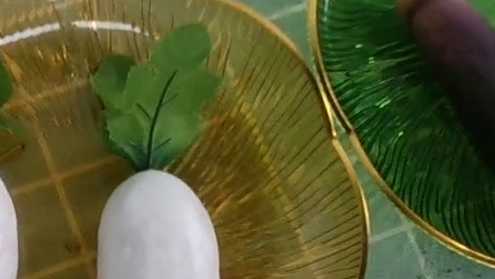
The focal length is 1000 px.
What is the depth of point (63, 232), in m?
0.446
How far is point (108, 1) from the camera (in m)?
0.432
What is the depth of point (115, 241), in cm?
40.1
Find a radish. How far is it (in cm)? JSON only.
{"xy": [159, 262], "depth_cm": 39.3}
